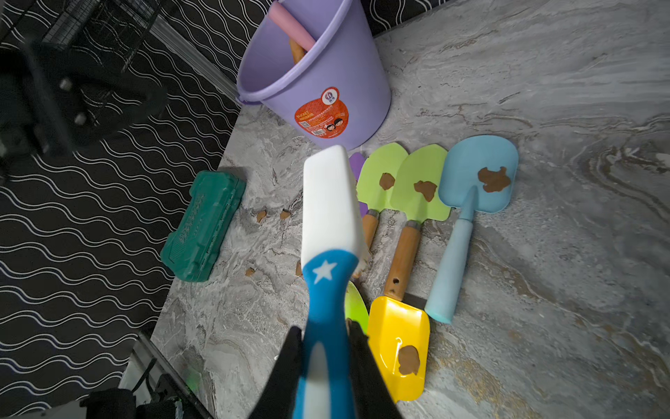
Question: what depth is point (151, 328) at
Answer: 64.5 cm

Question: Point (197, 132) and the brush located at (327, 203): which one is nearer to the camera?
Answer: the brush located at (327, 203)

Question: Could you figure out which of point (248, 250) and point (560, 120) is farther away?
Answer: point (248, 250)

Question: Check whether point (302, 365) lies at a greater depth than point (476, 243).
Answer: nope

